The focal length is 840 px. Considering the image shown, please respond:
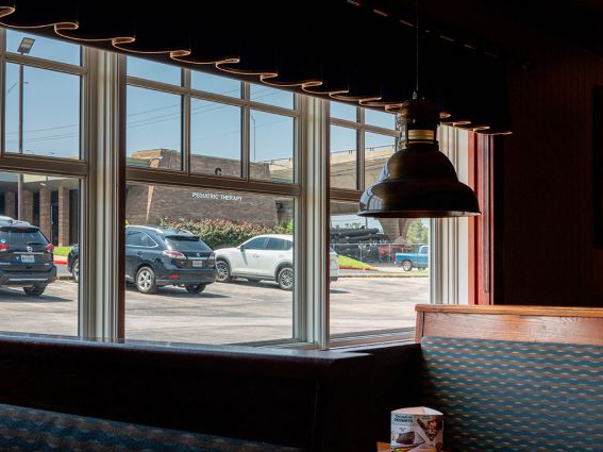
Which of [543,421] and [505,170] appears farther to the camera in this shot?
[505,170]

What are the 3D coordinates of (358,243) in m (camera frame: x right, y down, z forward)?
(0.26, 0.08, 3.78)

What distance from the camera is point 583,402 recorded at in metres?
2.39

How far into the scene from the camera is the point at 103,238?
2.84 metres

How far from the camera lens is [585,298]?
4.76m

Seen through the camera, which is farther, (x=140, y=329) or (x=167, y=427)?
(x=140, y=329)

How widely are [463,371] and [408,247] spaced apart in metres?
1.35

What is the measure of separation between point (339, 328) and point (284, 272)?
375mm

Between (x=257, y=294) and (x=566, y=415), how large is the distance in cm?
142

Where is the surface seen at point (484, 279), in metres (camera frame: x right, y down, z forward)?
(0.89, 0.26, 4.00)

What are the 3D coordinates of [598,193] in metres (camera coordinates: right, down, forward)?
(1.77, -0.20, 4.88)

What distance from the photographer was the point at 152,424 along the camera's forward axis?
1252mm

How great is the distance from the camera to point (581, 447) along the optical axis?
7.77 ft

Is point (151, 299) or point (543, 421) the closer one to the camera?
point (543, 421)

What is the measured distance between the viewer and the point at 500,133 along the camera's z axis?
387 centimetres

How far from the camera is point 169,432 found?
1.21 m

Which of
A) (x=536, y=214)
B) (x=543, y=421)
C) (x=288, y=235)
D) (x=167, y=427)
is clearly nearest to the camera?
(x=167, y=427)

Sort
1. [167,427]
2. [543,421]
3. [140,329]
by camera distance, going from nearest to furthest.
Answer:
[167,427] < [543,421] < [140,329]

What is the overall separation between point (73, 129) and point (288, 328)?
4.04 ft

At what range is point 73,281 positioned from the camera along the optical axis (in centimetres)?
279

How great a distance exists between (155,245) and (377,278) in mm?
1220

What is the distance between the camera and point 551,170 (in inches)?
177

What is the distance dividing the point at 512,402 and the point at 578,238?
94.4 inches
